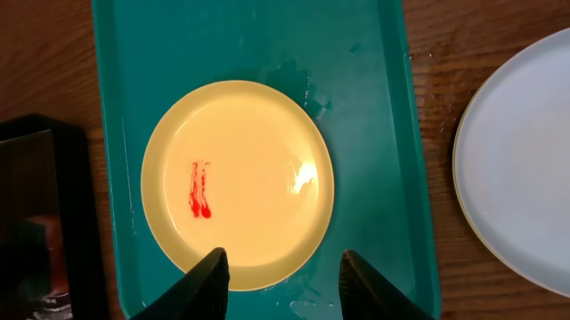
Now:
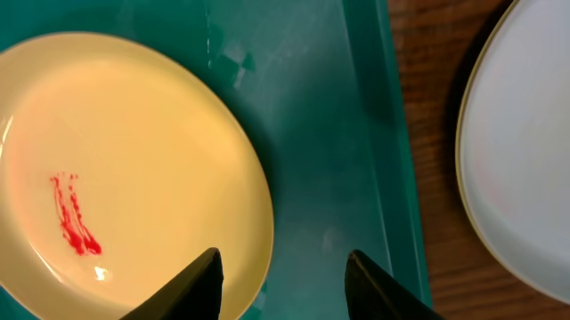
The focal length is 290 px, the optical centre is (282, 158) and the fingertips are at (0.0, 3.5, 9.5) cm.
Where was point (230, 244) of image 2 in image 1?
[296, 224]
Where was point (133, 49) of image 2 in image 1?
[268, 90]
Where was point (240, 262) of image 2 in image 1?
[301, 239]
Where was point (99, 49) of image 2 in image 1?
[246, 90]
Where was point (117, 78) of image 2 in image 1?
[250, 107]
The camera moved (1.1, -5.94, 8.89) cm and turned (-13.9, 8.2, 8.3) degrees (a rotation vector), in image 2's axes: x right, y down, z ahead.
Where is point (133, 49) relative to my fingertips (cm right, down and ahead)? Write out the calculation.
Same point in image 1: (268, 90)
Lens distortion: small
Without the rotation = (268, 90) rotated by (13.9, -8.2, -8.3) degrees = (206, 14)
Shift in x = 206 - 133 = 73 px
Pixels from centre = 206 - 282 = -76 px
Depth = (focal length · move right - pixels from centre · move ahead) / shift = (290 · 1.1 - (-76) · 8.89) / 73 = (319 - (-675.64)) / 73 = 994.64 / 73 = 13.6 cm
Right of the camera = (x - centre x) · depth / focal length = (133 - 282) · 13.6 / 290 = -7.0 cm
Down from the camera = (y - centre y) · depth / focal length = (49 - 158) · 13.6 / 290 = -5.1 cm
Offset = (right, down, depth) - fingertips = (-7.0, -5.1, 13.6) - (0.0, 3.5, 9.5) = (-7.0, -8.6, 4.1) cm
Between the fingers? no
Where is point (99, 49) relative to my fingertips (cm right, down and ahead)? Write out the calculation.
Same point in image 1: (246, 90)
Lens distortion: small
Without the rotation = (246, 90) rotated by (13.9, -8.2, -8.3) degrees = (181, 16)
Shift in x = 181 - 99 = 82 px
Pixels from centre = 181 - 282 = -101 px
Depth = (focal length · move right - pixels from centre · move ahead) / shift = (290 · 1.1 - (-101) · 8.89) / 82 = (319 - (-897.89)) / 82 = 1216.89 / 82 = 14.8 cm
Right of the camera = (x - centre x) · depth / focal length = (99 - 282) · 14.8 / 290 = -9.3 cm
Down from the camera = (y - centre y) · depth / focal length = (49 - 158) · 14.8 / 290 = -5.6 cm
Offset = (right, down, depth) - fingertips = (-9.3, -5.6, 14.8) - (0.0, 3.5, 9.5) = (-9.3, -9.1, 5.3) cm
Between the fingers? no
